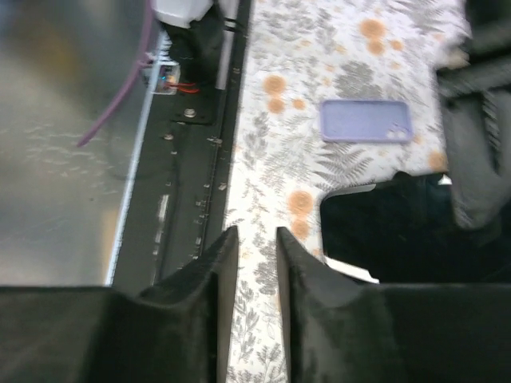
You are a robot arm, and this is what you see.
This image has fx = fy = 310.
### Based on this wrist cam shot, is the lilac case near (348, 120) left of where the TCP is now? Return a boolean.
false

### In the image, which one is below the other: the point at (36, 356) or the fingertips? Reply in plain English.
In the image, the point at (36, 356) is below the fingertips.

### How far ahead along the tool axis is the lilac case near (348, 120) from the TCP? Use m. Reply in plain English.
Moving straight along its axis, the tool tip reaches the level of the lilac case near (348, 120) after 0.35 metres.

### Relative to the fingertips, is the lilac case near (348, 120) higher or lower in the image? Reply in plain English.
The lilac case near (348, 120) is higher in the image.

